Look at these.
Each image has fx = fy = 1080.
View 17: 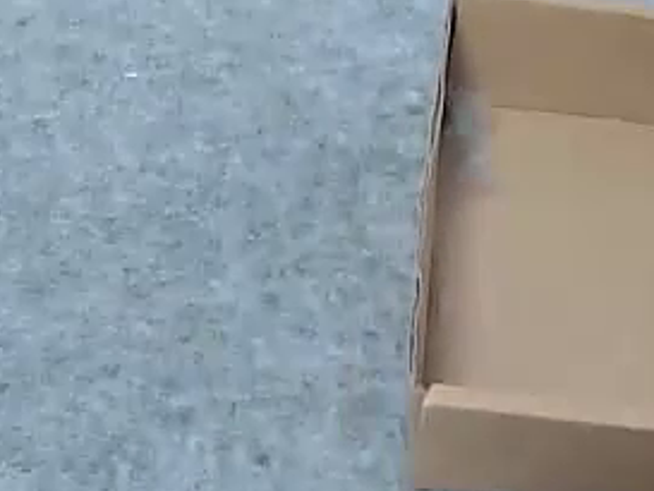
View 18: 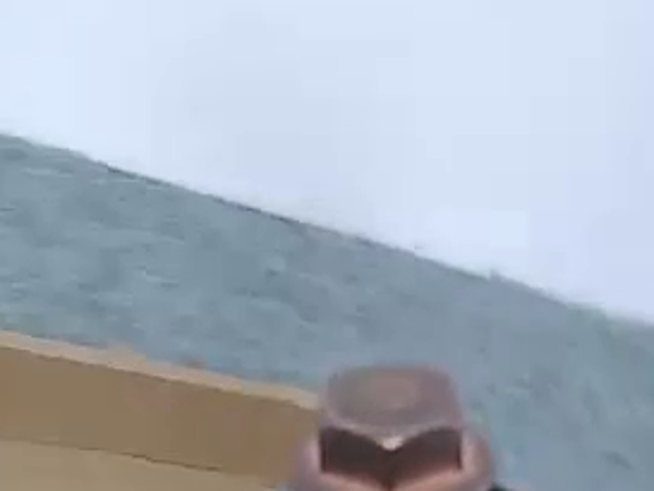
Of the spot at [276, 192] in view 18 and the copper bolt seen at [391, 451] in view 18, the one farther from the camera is the spot at [276, 192] in view 18.
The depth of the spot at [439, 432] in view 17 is 231 mm.
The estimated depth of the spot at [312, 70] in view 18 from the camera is 419 mm.
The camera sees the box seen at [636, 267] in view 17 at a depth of 304 mm.
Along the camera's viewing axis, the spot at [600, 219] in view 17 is 316 mm out.
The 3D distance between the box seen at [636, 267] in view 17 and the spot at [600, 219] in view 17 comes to 20 mm.
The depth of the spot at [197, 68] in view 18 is 420 mm.
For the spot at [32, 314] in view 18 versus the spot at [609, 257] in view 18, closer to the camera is the spot at [32, 314] in view 18.
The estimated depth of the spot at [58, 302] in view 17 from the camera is 295 mm.
